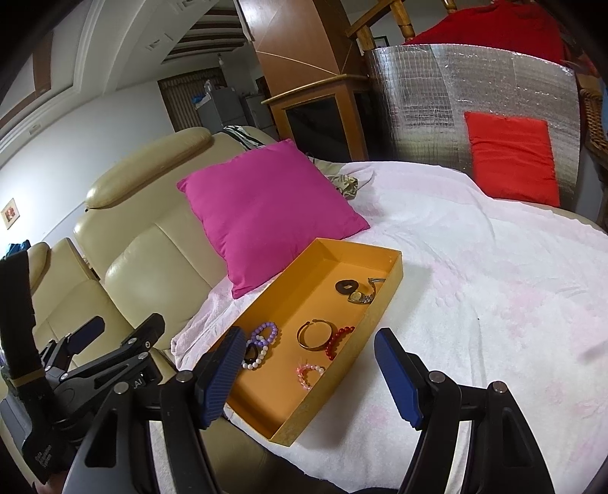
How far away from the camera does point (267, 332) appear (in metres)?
0.42

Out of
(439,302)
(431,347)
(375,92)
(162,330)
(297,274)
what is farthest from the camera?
(375,92)

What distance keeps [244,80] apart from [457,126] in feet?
17.02

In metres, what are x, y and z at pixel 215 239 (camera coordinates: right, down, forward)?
(-0.216, -0.066, 0.516)

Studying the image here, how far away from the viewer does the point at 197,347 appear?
1.545ft

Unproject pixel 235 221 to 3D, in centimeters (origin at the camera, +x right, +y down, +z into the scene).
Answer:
(-16.4, -10.4, 50.4)

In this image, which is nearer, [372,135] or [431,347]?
[431,347]

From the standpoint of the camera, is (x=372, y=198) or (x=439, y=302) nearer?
(x=439, y=302)

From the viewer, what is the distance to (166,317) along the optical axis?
0.50 m

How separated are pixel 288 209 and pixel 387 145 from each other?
78.1 centimetres

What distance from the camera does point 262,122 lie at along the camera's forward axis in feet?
13.02

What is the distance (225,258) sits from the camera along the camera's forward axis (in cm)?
53.2

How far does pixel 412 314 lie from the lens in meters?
0.36

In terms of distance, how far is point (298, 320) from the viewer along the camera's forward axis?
42.1 centimetres

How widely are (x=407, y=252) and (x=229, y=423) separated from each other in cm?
50.1

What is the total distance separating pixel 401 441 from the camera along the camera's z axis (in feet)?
0.72

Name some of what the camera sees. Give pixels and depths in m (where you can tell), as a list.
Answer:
- watch (361, 297): 0.402 m
- white blanket (475, 266): 0.381 m
- gold bangle (315, 334)
- orange tray (395, 266): 0.373 m

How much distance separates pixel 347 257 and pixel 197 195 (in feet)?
1.31
